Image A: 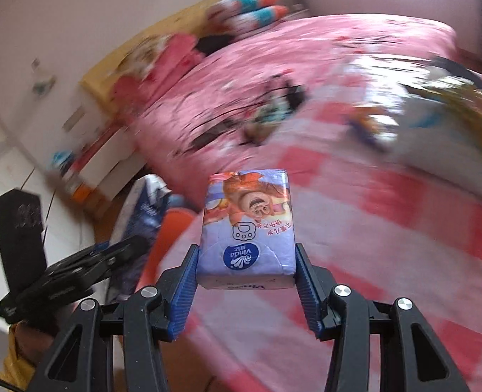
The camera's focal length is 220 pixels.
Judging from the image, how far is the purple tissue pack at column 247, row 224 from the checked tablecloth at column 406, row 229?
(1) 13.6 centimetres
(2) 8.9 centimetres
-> (1)
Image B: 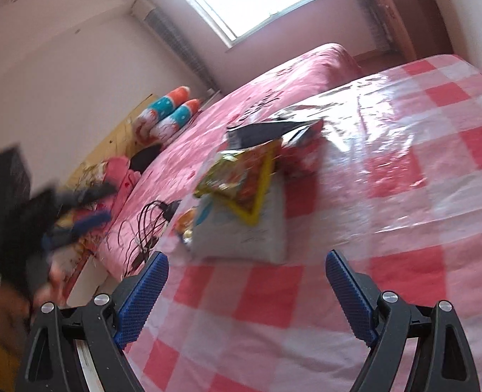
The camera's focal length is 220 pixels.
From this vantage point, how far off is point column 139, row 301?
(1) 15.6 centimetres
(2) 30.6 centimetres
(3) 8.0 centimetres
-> (3)
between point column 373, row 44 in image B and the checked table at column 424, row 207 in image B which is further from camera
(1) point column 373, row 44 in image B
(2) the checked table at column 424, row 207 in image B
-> (1)
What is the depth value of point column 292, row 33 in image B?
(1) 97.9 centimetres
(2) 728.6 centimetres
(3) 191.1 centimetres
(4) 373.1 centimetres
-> (3)
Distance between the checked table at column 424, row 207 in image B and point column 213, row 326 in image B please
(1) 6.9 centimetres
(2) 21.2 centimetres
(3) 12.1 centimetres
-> (2)
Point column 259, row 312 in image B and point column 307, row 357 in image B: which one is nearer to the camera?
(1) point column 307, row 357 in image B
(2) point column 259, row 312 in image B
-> (1)
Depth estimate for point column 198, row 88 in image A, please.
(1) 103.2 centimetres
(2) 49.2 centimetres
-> (1)
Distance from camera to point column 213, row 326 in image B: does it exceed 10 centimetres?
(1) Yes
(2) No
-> (1)
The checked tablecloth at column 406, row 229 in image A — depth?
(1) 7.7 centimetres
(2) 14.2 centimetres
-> (2)
